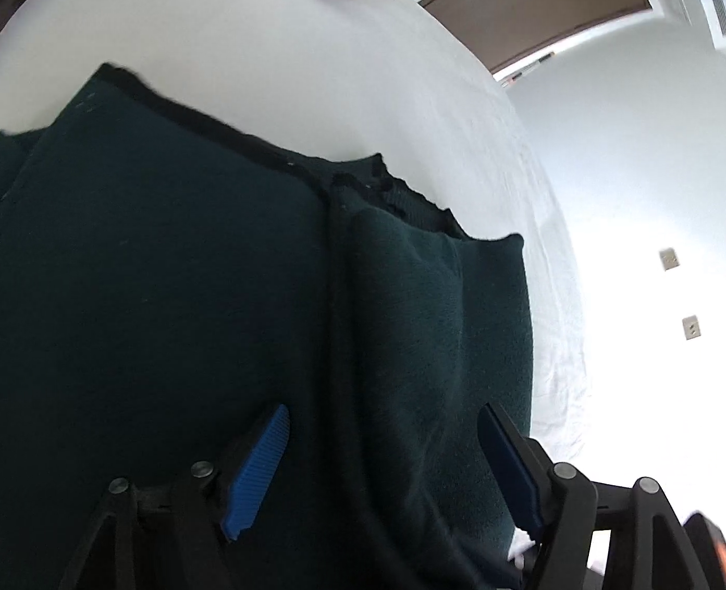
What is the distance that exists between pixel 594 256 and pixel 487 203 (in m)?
1.280

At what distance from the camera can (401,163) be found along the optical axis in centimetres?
27.7

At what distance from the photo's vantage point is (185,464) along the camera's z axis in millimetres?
97

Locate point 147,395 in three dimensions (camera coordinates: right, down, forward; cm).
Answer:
(-8.3, 3.6, 9.8)

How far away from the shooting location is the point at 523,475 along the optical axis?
0.066 m

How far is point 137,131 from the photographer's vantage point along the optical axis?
11.7 cm

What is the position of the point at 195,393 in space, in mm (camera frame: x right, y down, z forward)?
(-67, 37, 111)

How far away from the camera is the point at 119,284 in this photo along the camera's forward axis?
0.324 feet

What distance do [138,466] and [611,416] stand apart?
1.554 meters

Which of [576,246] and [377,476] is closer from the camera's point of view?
[377,476]

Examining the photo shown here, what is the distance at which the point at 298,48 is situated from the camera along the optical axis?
0.787ft

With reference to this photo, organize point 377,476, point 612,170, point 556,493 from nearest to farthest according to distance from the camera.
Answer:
point 556,493, point 377,476, point 612,170

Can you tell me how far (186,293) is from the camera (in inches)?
4.58

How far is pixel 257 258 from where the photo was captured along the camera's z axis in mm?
138

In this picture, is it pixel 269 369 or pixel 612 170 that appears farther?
pixel 612 170

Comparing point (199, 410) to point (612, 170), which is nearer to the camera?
point (199, 410)

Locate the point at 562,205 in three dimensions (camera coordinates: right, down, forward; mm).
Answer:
(1052, -502, 1427)

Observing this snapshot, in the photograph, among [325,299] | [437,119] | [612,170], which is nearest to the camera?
[325,299]

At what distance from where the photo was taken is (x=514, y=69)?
185.4 cm

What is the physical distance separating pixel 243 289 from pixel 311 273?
0.111ft

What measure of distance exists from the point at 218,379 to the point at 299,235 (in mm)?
78

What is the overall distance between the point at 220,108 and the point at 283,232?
0.108 meters
